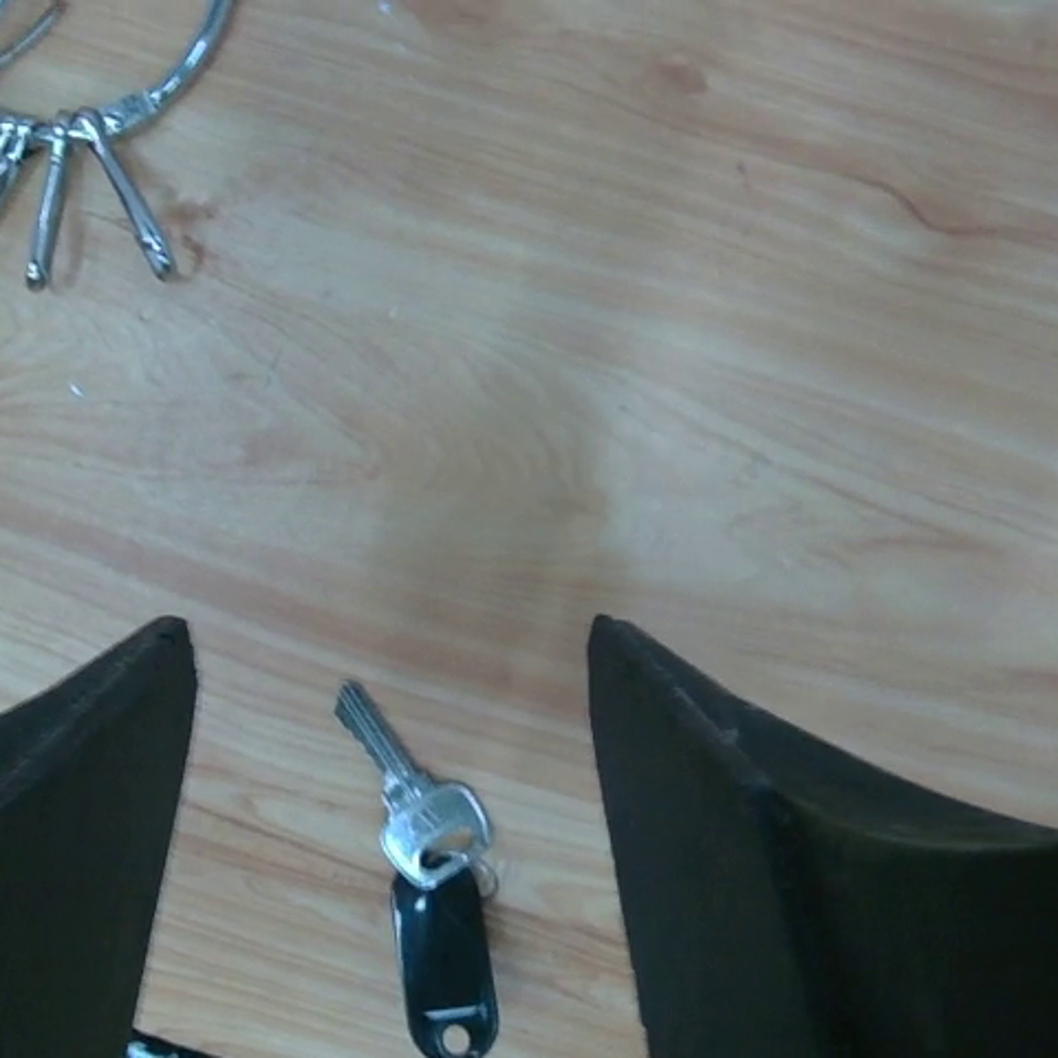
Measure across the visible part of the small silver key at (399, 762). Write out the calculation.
Real size ≈ 5.1 cm
Edges: (361, 685), (455, 874)
Size in the image = √((455 − 361)² + (874 − 685)²) = 211 px
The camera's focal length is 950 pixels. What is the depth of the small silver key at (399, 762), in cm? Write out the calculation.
Distance from the camera = focal length × real size ÷ size in the image = 950 × 5.1 ÷ 211 = 23.0 cm
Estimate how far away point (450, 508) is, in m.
0.214
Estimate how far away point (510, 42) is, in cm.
19.4
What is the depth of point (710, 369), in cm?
20.3
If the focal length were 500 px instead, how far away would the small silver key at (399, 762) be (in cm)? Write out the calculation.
Distance from the camera = focal length × real size ÷ size in the image = 500 × 5.1 ÷ 211 = 12.1 cm
